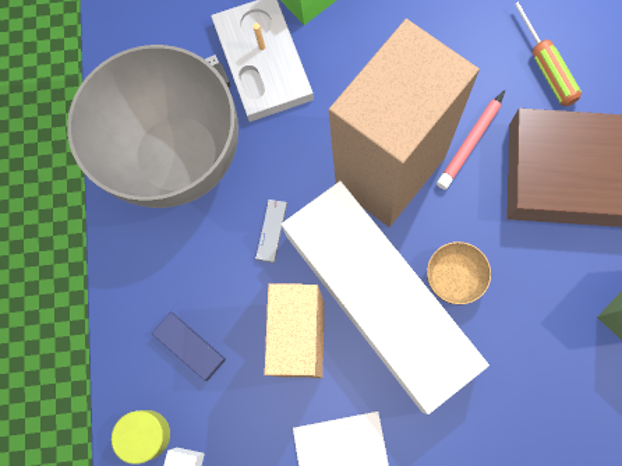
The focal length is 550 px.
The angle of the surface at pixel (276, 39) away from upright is 90°.
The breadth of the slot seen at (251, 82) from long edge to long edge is 21 mm.
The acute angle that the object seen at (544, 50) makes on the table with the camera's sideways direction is 66°.
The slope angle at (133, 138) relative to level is 42°.
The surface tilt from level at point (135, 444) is 0°.
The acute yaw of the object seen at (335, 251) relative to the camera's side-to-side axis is 53°.
